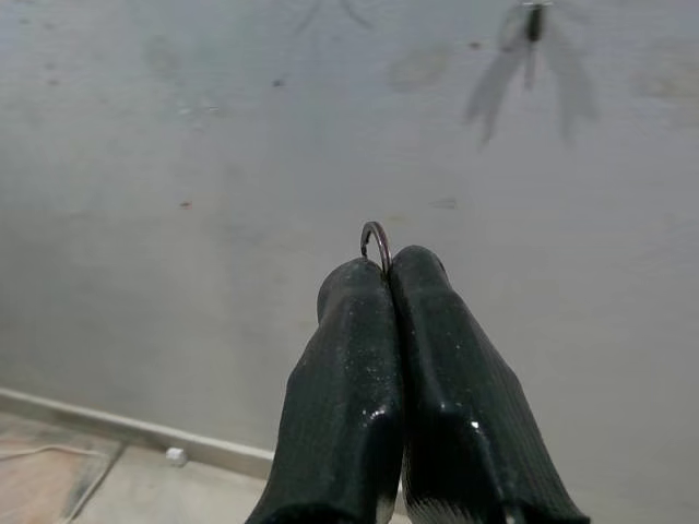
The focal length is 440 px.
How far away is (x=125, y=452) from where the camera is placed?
101.2cm

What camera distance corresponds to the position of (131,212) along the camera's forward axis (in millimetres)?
789

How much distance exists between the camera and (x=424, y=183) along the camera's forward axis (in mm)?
542

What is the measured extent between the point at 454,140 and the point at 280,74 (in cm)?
22.6

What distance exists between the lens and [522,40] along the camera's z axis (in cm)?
44.1

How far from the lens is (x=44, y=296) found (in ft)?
2.912

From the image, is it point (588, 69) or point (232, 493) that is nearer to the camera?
point (588, 69)

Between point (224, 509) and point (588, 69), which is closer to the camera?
point (588, 69)

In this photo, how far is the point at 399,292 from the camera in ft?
0.263

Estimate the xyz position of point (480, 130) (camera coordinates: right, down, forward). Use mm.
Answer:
(148, -143, 494)

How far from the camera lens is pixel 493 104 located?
47.7 cm

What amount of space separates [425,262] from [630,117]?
47.2cm

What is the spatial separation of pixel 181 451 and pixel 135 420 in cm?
12.4

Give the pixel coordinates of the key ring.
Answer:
(381, 241)

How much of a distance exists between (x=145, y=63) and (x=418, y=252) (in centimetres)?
63.1

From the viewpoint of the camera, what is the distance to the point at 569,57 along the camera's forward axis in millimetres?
437

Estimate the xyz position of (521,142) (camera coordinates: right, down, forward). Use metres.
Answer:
(0.192, -0.128, 0.487)

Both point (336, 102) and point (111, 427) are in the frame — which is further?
point (111, 427)
